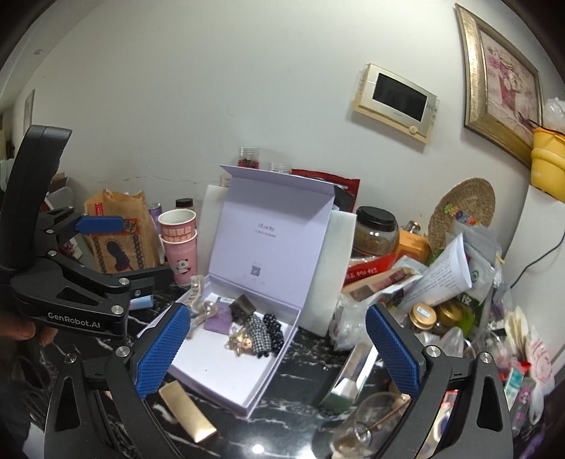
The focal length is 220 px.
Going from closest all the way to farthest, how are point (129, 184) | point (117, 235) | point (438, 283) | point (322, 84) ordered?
1. point (438, 283)
2. point (117, 235)
3. point (322, 84)
4. point (129, 184)

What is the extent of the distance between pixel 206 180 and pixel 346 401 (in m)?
0.68

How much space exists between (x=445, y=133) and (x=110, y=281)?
0.78 meters

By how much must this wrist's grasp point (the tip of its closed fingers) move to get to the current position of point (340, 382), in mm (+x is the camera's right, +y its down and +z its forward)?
(90, 170, 132)

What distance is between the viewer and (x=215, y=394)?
0.806 feet

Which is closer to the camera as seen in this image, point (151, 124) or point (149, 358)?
point (149, 358)

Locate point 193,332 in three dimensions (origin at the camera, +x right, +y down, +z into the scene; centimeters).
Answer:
(-17.2, 18.4, 39.0)

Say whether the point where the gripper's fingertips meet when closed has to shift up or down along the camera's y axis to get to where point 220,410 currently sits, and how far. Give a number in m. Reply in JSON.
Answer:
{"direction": "down", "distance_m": 0.233}

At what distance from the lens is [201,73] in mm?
498

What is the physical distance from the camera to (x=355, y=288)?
1.256 ft

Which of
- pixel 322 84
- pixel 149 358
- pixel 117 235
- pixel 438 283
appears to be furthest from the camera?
pixel 322 84

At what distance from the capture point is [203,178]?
65.6 centimetres

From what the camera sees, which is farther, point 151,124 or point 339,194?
point 151,124

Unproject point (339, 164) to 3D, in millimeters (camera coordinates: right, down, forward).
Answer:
(169, -215, 566)

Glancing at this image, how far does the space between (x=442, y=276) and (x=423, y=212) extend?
32.7cm

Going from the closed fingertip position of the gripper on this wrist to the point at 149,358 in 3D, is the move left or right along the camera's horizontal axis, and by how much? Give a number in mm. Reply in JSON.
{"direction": "left", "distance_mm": 53}

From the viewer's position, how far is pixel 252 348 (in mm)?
363

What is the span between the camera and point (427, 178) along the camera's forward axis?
0.53 meters

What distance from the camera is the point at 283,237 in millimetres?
419

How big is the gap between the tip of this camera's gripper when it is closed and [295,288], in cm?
29.1

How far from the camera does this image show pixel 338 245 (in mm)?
376

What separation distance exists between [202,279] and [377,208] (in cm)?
48.2

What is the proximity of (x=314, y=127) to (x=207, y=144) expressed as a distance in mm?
327

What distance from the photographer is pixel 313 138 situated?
1.800ft

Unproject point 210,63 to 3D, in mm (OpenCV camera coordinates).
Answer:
(-209, -548, 479)

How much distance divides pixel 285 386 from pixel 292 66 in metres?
0.75

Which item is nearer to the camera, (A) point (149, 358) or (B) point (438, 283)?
(A) point (149, 358)
